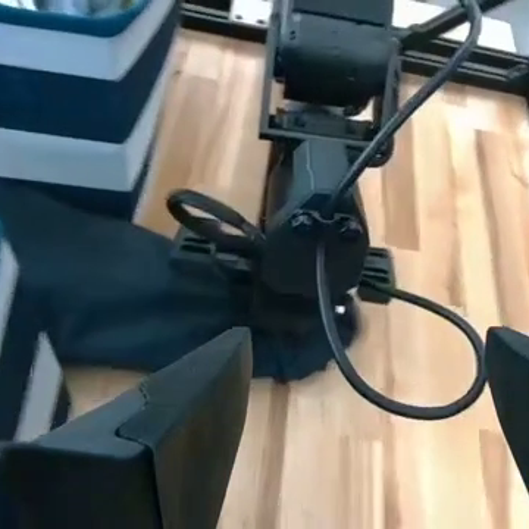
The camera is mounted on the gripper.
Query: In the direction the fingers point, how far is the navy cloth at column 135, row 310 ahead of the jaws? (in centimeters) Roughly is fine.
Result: approximately 25 cm
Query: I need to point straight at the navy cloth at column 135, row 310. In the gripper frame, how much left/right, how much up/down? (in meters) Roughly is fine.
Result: 0.17 m left, 0.11 m down
